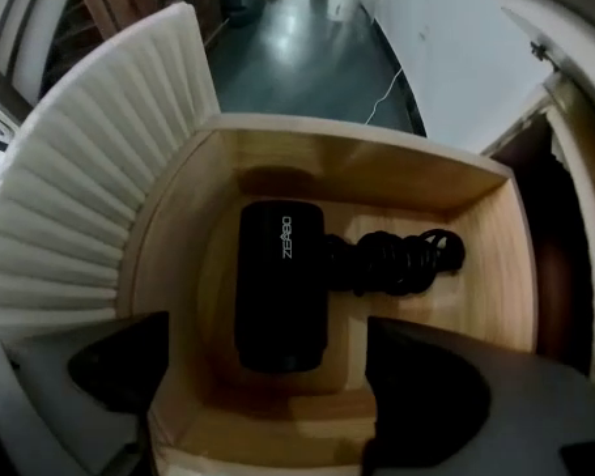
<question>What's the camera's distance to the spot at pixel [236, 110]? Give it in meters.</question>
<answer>0.938 m or so.</answer>
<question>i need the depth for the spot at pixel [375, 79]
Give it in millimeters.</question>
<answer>It's about 1159 mm away.</answer>
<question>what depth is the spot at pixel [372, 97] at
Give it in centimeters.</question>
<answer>Maybe 109.9 cm.</answer>
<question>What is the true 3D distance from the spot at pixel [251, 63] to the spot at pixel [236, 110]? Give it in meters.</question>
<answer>Looks like 0.505 m.</answer>
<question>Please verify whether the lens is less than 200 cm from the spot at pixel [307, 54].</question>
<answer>Yes.</answer>
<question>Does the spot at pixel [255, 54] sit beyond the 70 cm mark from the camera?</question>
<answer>Yes.</answer>
